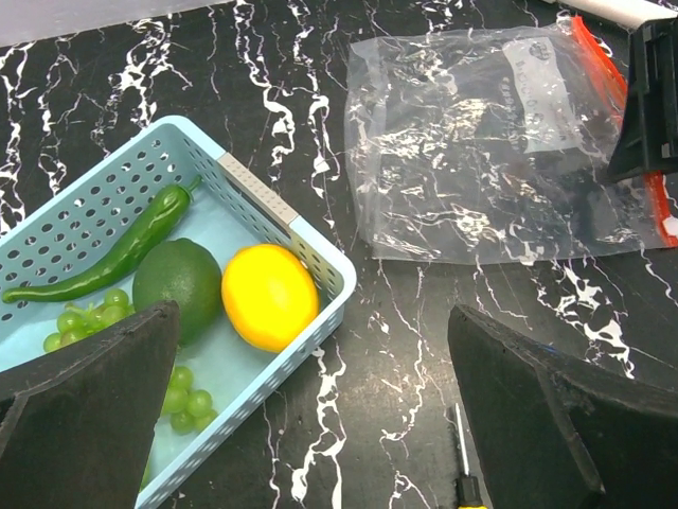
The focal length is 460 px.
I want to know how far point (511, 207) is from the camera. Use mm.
408 millimeters

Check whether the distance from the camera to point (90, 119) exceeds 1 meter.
no

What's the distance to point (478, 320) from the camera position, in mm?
126 millimeters

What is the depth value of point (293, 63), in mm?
488 millimeters

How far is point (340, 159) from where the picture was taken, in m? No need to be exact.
0.43 meters

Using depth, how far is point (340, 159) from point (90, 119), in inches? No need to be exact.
11 inches

